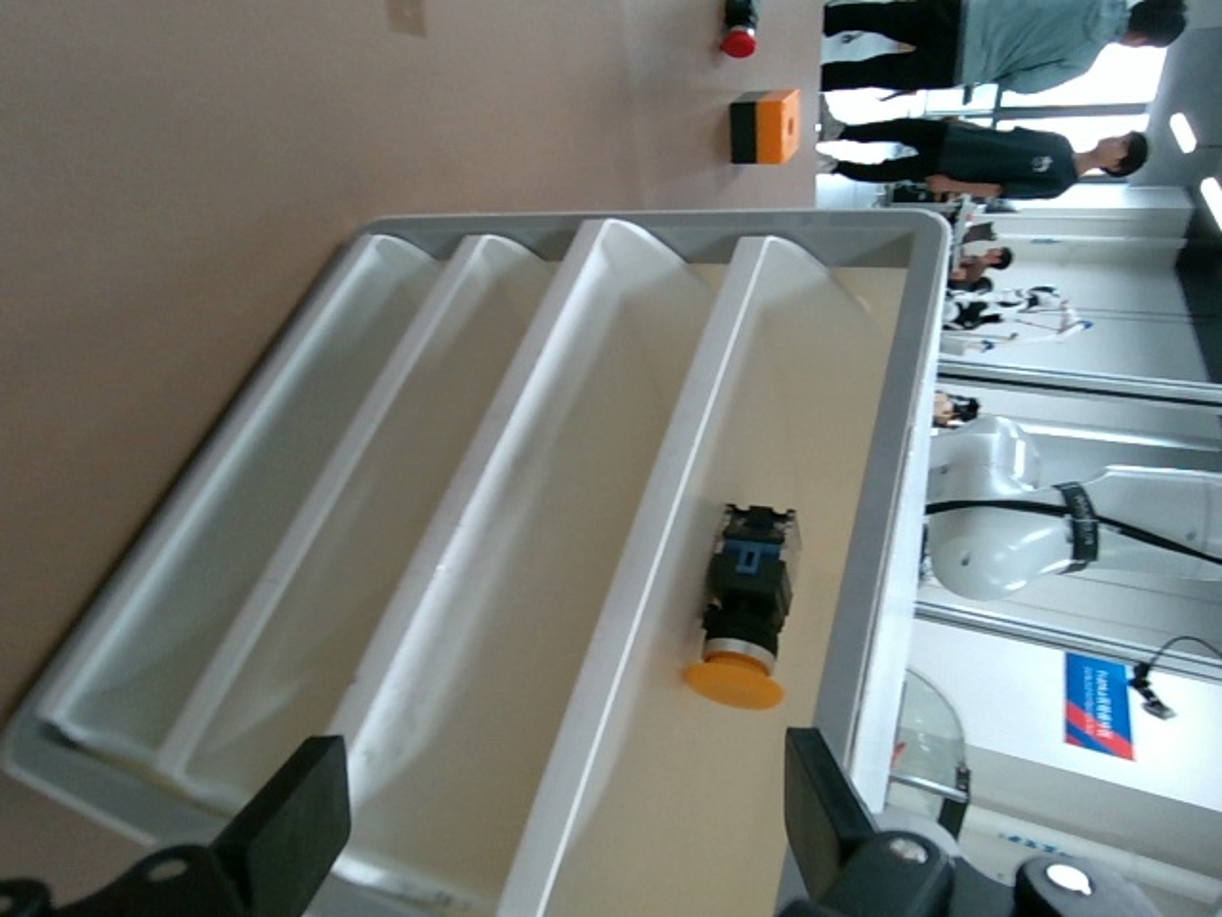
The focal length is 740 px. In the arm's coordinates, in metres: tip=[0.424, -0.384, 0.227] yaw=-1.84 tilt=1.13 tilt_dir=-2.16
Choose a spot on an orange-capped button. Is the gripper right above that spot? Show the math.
Orange-capped button: at (745, 612)
Spot straight below the gripper: (1, 545)
Gap right in the image ~ 0.127 m
Gap up in the image ~ -0.039 m
Image right, in the arm's axes = (cos(yaw), sin(yaw)) = (cos(-1.84), sin(-1.84)) = (-0.266, -0.964)
Image up, in the arm's axes = (-sin(yaw), cos(yaw)) = (0.964, -0.266)
Move = gap right * image right + gap up * image up = 0.127 * (-0.266, -0.964) + (-0.039) * (0.964, -0.266) = (-0.071, -0.112) m
New position = tip + move = (0.424, -0.384) + (-0.071, -0.112) = (0.353, -0.496) m
Distance to move = sqrt((-0.071)**2 + (-0.112)**2) = 0.133 m
Lined up (within 0.02 m)? 0.133 >= 0.02, so no
